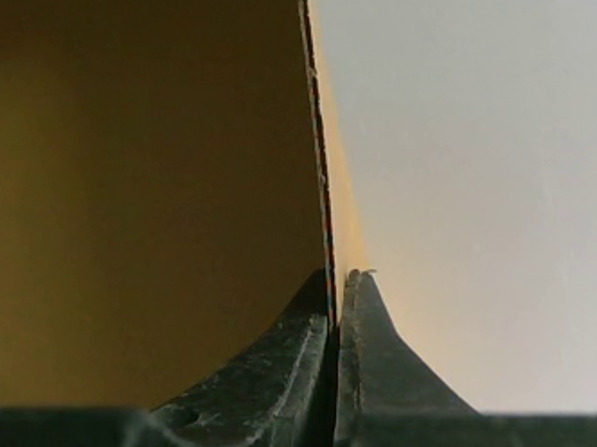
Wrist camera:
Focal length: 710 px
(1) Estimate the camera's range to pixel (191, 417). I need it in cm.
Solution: 7.6 centimeters
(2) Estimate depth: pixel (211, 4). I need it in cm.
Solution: 18.6 centimeters
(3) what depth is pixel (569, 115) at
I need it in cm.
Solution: 55.1 centimeters
